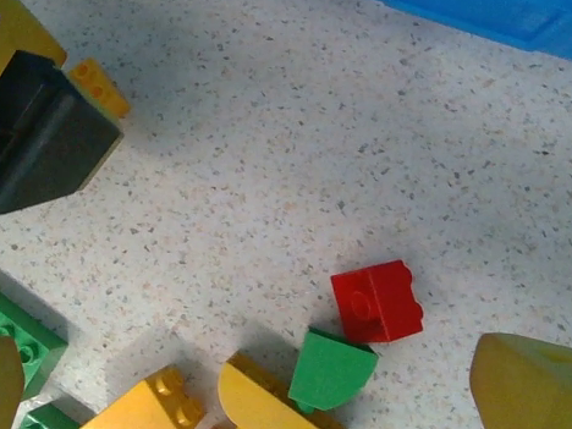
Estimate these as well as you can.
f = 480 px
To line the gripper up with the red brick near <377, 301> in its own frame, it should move 5.6 cm to the right and 6.1 cm down.
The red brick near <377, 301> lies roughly 12.2 cm from the fingertips.
